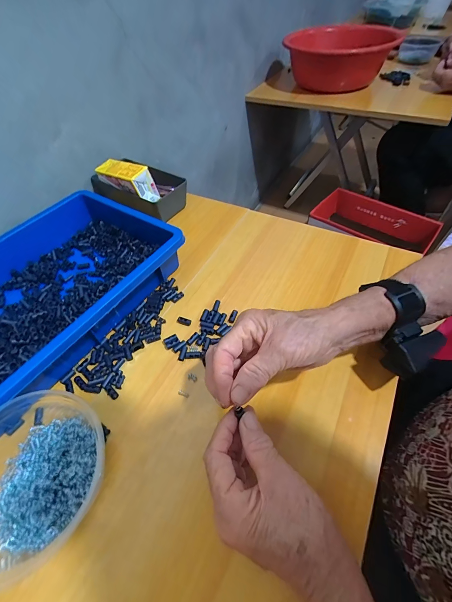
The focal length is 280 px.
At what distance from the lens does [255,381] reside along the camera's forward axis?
0.230 m

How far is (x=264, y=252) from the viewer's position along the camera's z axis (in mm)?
453

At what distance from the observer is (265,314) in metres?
0.257

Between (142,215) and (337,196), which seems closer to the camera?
(142,215)

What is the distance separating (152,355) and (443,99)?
3.584 feet

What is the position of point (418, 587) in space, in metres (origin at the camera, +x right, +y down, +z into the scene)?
(0.172, 0.255, 0.246)

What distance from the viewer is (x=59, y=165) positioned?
0.476 meters

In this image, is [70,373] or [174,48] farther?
[174,48]

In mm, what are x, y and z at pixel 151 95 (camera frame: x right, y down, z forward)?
(-157, -435, 585)

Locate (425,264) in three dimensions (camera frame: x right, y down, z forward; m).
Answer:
(0.215, -0.039, 0.297)

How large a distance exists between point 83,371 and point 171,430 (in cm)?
13.5

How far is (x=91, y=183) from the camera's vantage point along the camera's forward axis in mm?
536

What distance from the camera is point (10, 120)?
398 millimetres

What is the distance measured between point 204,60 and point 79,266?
0.603 metres

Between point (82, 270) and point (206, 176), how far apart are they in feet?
1.871

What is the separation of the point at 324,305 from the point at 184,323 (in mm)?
197

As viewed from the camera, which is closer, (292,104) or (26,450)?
(26,450)

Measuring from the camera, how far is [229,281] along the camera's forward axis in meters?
0.421

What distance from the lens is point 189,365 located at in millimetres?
342

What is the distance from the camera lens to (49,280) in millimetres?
432

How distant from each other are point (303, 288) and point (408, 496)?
257mm

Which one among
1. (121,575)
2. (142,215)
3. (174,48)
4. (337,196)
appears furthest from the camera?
(337,196)

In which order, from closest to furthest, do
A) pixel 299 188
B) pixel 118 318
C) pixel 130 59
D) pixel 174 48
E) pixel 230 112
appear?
pixel 118 318, pixel 130 59, pixel 174 48, pixel 230 112, pixel 299 188
